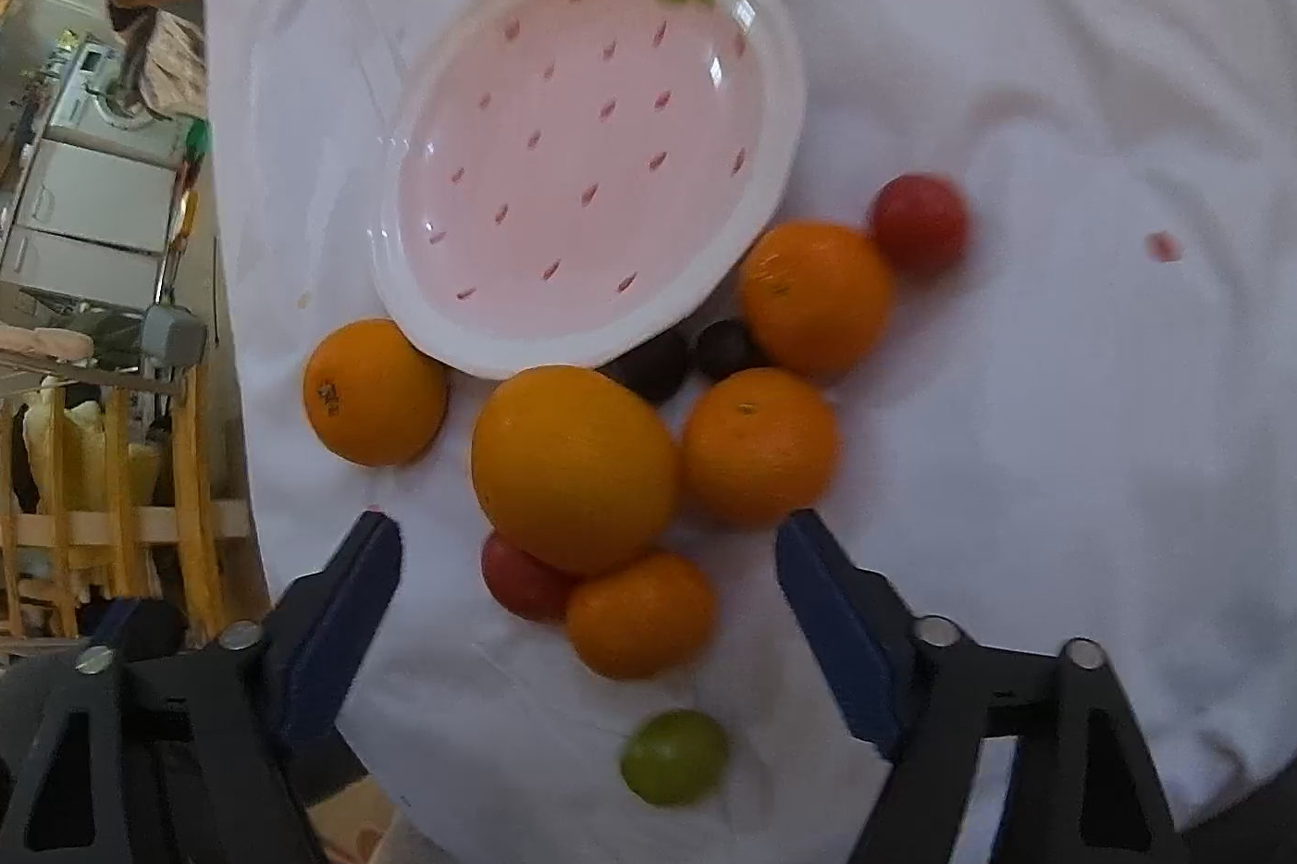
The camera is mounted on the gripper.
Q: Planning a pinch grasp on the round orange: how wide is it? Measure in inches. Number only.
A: 2.3
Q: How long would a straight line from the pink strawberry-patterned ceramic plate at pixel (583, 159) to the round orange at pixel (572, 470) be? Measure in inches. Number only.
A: 5.4
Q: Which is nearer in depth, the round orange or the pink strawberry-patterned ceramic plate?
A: round orange
